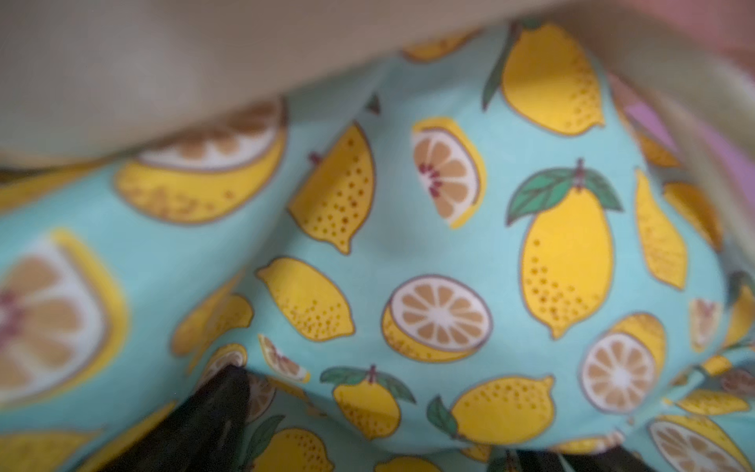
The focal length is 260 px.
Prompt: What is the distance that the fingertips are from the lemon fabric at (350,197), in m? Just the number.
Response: 0.07

